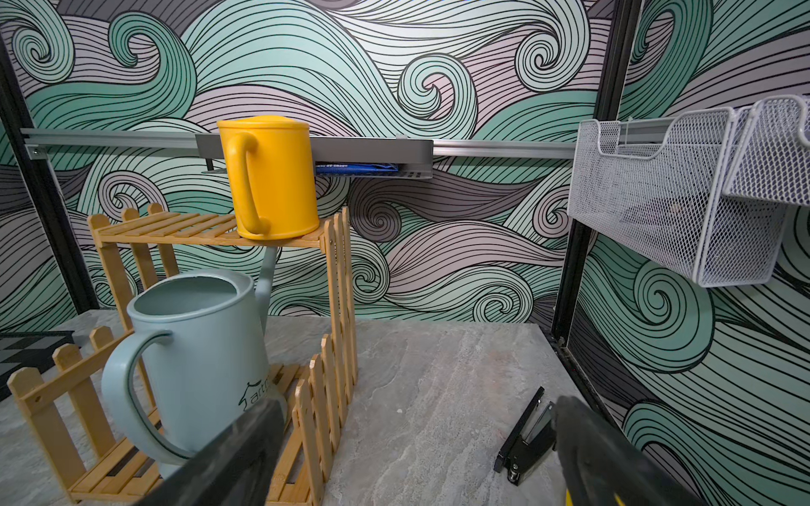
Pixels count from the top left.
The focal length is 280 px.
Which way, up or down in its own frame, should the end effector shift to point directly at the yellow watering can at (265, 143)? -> up
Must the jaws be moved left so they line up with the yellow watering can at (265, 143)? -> Yes.
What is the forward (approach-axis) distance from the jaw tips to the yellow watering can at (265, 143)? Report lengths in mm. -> 245
